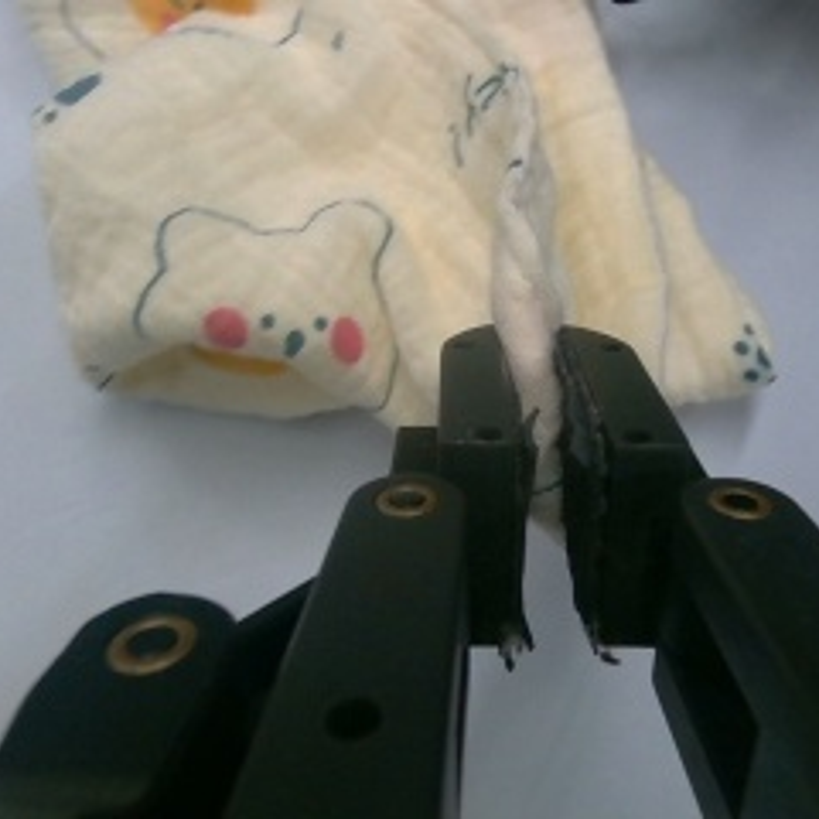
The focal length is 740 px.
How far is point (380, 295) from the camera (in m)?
0.136
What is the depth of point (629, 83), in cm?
22.6
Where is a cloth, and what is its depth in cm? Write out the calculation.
Location: (346, 179)
Edges: (52, 242), (701, 242)
Size in the image = 701 - 52 = 649 px
Actual size ~ 13.5 cm
Depth = focal length * actual size / size in the image = 740 * 13.5 / 649 = 15.4 cm
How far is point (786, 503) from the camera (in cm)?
7.7
